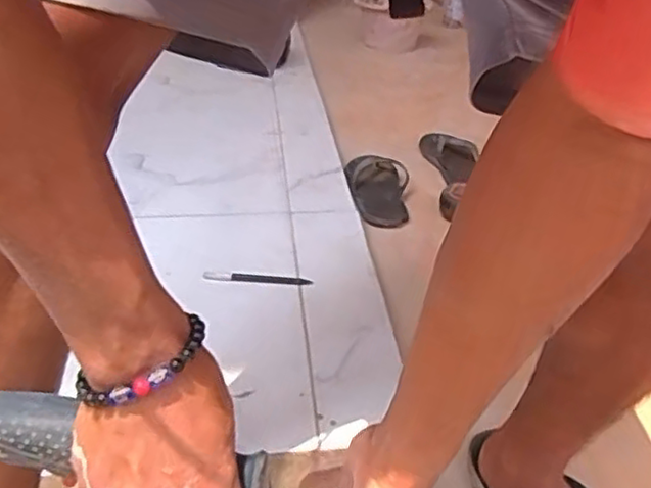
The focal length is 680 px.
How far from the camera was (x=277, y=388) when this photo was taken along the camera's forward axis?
2.574ft

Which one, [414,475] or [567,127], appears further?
[414,475]

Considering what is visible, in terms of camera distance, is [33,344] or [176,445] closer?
[176,445]

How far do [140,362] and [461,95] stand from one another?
4.551 ft

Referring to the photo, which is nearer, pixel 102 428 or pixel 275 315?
pixel 102 428

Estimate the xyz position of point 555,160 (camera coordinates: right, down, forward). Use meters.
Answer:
(0.108, -0.039, 0.308)

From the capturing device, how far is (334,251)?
100.6cm

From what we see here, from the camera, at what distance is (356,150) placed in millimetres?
1491

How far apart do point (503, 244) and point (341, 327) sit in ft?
1.777

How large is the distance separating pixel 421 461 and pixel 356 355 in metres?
0.418

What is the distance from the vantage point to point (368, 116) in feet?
5.209

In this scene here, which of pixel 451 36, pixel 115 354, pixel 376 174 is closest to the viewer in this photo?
pixel 115 354

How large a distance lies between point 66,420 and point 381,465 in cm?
17.9

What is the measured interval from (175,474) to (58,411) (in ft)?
0.263

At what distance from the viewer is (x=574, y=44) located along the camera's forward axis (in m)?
0.275

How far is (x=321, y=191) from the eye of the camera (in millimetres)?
1168

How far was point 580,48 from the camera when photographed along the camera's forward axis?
273 mm

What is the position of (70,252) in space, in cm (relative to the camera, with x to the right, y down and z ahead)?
(-11.4, 0.3, 31.7)

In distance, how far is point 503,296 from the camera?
33.3 centimetres

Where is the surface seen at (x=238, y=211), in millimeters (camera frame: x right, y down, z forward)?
(-137, -55, 1115)

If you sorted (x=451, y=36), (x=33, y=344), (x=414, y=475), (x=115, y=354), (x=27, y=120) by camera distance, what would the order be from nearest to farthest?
(x=27, y=120) < (x=115, y=354) < (x=414, y=475) < (x=33, y=344) < (x=451, y=36)

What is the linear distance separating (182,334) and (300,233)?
0.695 meters

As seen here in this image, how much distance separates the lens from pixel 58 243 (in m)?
0.314
